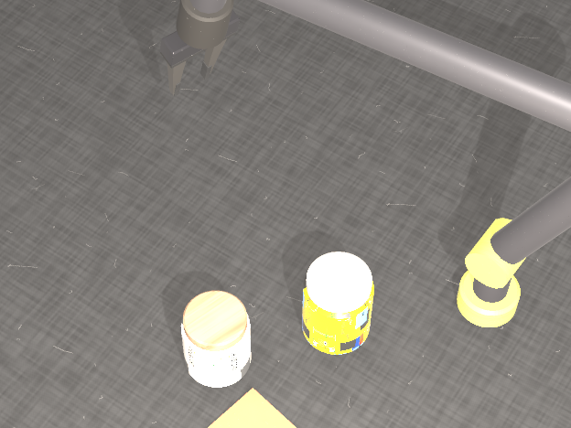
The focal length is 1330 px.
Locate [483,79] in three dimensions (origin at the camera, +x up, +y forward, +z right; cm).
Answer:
(12.4, 123.3, 18.3)

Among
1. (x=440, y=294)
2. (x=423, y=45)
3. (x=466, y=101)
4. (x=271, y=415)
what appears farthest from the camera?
(x=466, y=101)

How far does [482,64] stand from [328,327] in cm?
36.9

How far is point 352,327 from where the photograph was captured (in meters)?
1.458

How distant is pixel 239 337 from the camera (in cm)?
141.5

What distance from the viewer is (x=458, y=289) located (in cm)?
152.9

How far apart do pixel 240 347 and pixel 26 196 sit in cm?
37.5

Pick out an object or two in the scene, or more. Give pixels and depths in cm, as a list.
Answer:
- jar (216, 338): 140.8 cm
- tile (252, 425): 145.1 cm

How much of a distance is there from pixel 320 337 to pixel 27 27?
2.050 ft

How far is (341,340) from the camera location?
147.5 centimetres

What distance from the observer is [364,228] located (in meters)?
1.605

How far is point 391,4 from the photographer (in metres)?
1.812

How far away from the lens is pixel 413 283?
1.562 metres

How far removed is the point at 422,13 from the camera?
5.915ft

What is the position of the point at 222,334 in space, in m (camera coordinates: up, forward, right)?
(-0.127, 1.411, -0.066)

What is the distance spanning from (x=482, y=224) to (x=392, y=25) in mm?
412

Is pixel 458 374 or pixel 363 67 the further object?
pixel 363 67

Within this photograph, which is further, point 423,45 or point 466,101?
point 466,101
